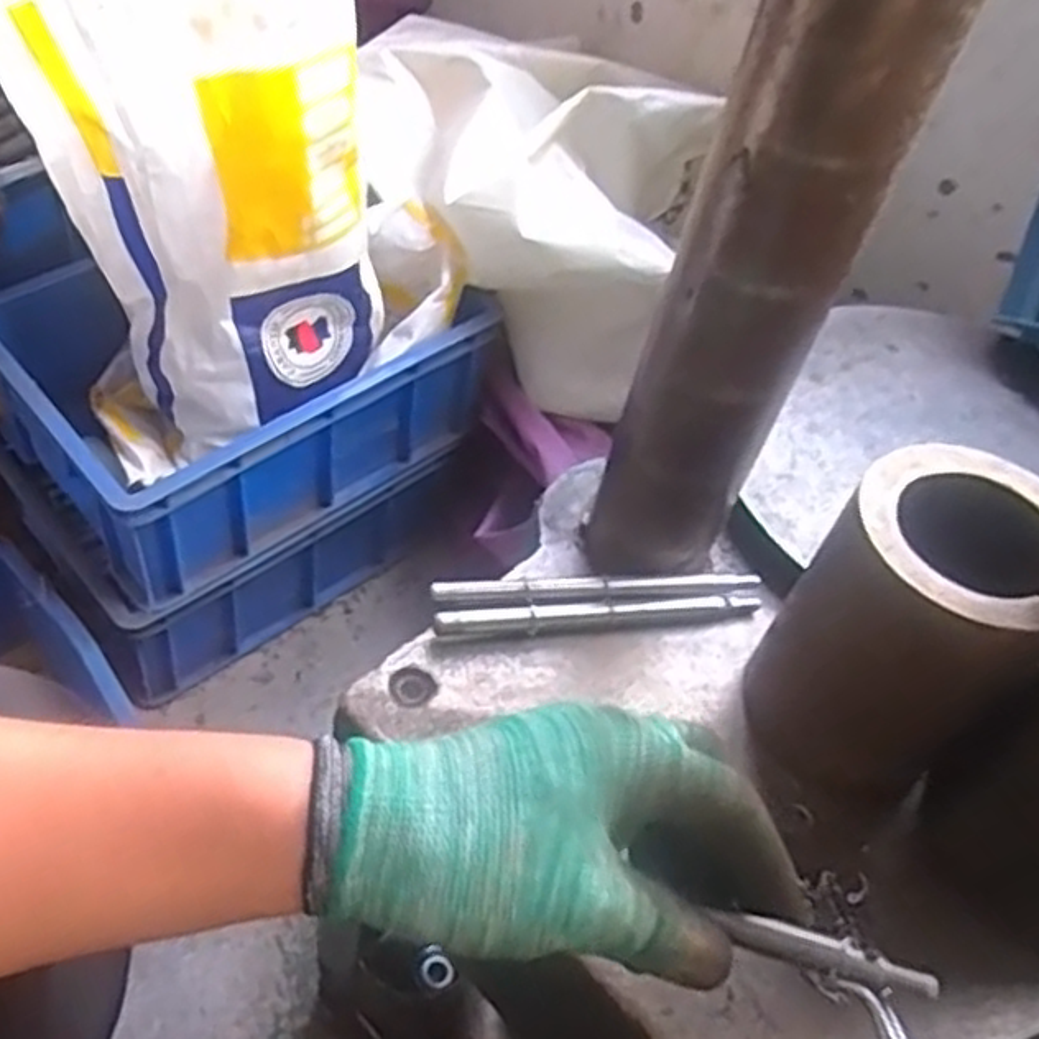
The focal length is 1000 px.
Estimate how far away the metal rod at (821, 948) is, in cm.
30.3
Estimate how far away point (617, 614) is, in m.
0.49
